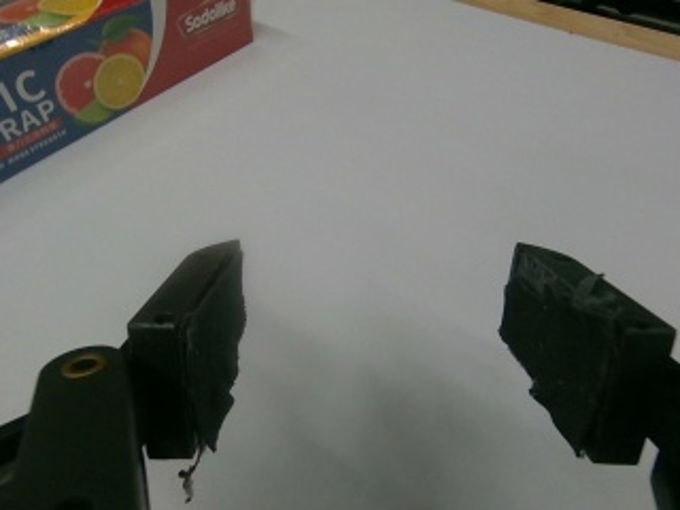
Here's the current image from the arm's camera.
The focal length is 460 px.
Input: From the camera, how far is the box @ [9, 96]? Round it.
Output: About 21 centimeters.
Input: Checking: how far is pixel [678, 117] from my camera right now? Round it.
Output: About 28 centimeters.
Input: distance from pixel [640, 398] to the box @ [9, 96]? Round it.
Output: About 26 centimeters.
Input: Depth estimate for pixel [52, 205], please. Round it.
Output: About 21 centimeters.
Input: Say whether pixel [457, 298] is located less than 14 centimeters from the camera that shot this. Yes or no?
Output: No.
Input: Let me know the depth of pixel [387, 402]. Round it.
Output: About 16 centimeters.
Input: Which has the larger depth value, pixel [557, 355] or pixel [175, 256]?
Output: Pixel [175, 256].
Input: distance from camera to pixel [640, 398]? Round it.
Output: About 7 centimeters.
